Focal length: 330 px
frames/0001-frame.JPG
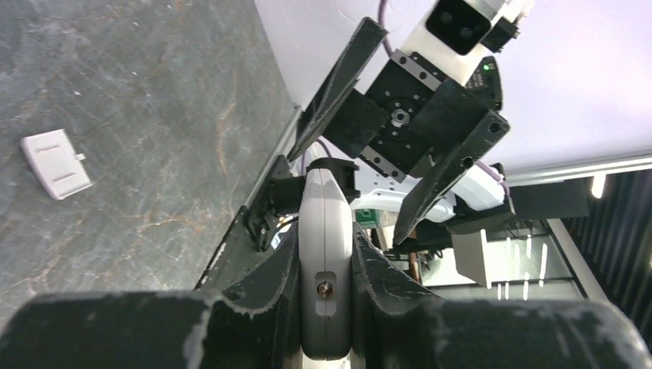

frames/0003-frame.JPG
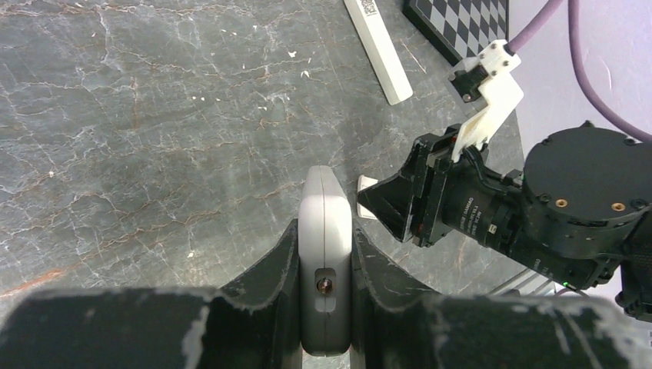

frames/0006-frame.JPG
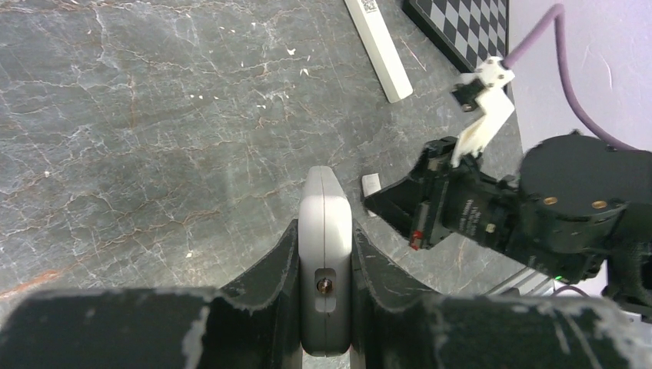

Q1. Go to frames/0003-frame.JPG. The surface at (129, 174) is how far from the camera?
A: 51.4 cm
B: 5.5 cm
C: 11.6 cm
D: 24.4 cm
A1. D

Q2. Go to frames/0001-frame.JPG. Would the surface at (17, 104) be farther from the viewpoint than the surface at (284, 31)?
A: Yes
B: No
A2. B

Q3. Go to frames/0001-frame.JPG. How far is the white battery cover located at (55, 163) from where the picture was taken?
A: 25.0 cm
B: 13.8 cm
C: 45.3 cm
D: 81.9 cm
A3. A

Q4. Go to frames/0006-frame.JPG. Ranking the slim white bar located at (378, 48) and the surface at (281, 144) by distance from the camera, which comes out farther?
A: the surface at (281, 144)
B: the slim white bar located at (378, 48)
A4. B

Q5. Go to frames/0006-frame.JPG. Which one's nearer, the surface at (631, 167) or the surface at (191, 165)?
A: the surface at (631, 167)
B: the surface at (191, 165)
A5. A

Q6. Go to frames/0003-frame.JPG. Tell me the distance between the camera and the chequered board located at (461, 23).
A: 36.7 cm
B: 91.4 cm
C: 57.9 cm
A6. C

